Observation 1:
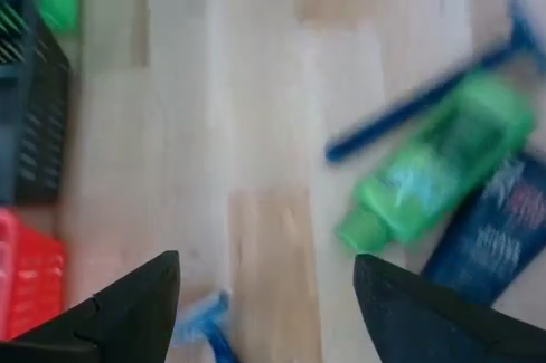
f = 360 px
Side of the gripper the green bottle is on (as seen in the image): right
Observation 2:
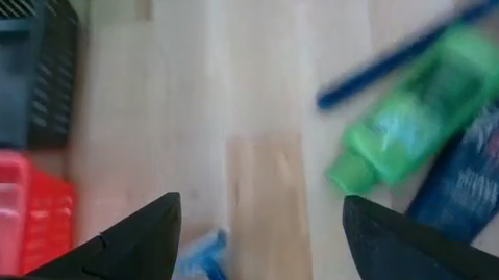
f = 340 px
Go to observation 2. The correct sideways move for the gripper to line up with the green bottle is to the right.
